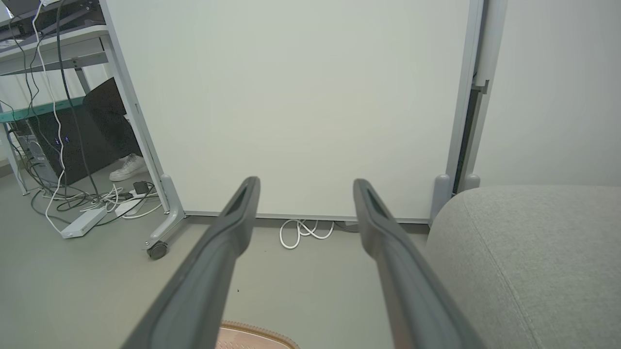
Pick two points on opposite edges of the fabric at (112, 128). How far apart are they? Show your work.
Real size ≈ 43.0 cm
Edges: (97, 87), (123, 156)
Size in the image = √((123 − 97)² + (156 − 87)²) = 74 px
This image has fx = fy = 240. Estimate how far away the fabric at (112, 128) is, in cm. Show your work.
Depth = focal length × real size / size in the image = 240 × 43.0 / 74 = 139.5 cm
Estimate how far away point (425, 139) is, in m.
0.657
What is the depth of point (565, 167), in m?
0.609
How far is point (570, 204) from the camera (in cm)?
33.1
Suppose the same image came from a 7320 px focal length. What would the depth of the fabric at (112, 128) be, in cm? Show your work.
Depth = focal length × real size / size in the image = 7320 × 43.0 / 74 = 4253.5 cm
